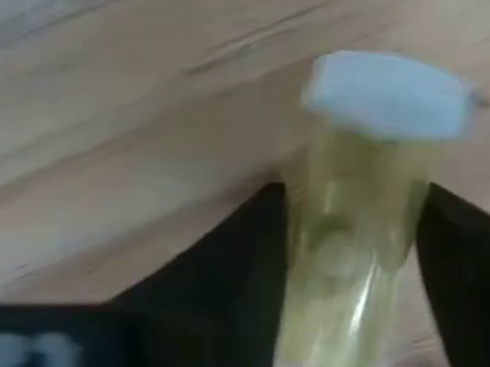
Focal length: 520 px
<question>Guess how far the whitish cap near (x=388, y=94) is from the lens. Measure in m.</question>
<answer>0.093 m from the camera.</answer>
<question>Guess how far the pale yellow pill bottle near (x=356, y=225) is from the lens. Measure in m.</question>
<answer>0.097 m from the camera.</answer>
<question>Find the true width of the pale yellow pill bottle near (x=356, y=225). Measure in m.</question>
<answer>Roughly 0.027 m.</answer>
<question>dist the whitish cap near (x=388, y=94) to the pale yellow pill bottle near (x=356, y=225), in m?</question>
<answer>About 0.025 m, straight-line.</answer>
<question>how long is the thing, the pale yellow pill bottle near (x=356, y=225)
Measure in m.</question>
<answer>0.064 m.</answer>
